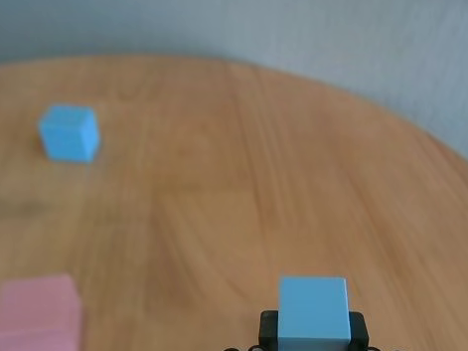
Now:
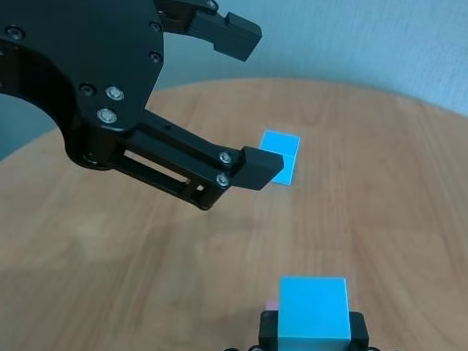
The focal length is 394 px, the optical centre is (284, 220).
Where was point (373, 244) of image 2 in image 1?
[175, 210]
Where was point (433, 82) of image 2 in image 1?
[263, 45]
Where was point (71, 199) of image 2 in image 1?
out of view
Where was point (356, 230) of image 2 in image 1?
[159, 198]
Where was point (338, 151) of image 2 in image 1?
[154, 122]
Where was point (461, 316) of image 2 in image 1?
[261, 268]
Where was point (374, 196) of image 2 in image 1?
[186, 162]
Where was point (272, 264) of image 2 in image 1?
[51, 246]
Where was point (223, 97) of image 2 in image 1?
[26, 78]
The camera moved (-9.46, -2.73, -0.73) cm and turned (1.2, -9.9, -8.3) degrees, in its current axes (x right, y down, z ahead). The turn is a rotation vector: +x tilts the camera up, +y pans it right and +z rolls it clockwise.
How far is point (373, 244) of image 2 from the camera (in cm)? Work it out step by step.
Same point in image 1: (175, 210)
Lens distortion: small
With the camera's turn undone = (175, 210) rotated by (-1.2, 9.9, 8.3) degrees = (247, 208)
Parallax in x = 247 - 373 = -126 px
Pixels from centre = 247 - 284 = -37 px
Depth = (focal length × move right - pixels from centre × move ahead) / parallax = (394 × (-9.46) - (-37) × (-0.73)) / (-126) = (-3727.24 - 27.01) / (-126) = -3754.25 / (-126) = 29.8 cm
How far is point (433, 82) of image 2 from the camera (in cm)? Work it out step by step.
Same point in image 1: (263, 45)
Lens distortion: small
With the camera's turn undone = (263, 45) rotated by (-1.2, 9.9, 8.3) degrees = (356, 57)
Parallax in x = 356 - 433 = -77 px
Pixels from centre = 356 - 284 = 72 px
Depth = (focal length × move right - pixels from centre × move ahead) / parallax = (394 × (-9.46) - 72 × (-0.73)) / (-77) = (-3727.24 - (-52.56)) / (-77) = -3674.68 / (-77) = 47.7 cm
